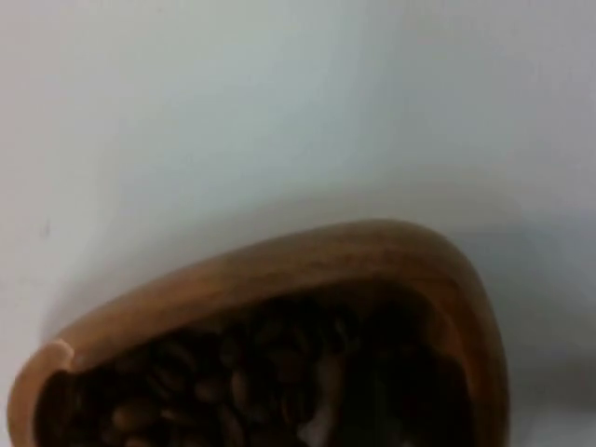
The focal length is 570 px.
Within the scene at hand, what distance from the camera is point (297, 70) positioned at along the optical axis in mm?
117

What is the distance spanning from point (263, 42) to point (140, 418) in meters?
0.080

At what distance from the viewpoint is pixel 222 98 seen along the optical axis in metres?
0.118

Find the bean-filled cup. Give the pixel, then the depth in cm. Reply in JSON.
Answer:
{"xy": [280, 280], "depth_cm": 11.3}

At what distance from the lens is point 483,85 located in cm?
11.7

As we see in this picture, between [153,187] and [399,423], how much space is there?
0.071 m

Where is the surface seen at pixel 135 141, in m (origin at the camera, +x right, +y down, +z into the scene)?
(-0.034, -0.021, 0.119)

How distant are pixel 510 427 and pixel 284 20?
0.324ft

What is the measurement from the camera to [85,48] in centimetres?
11.8

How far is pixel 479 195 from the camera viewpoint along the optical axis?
0.119 m

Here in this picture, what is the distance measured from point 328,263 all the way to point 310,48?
0.145ft

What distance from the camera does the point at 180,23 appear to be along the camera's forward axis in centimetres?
11.7

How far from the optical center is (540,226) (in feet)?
0.393

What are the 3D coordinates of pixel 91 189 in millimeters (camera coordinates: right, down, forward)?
(-43, -11, 121)

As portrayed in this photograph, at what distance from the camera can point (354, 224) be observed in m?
0.119
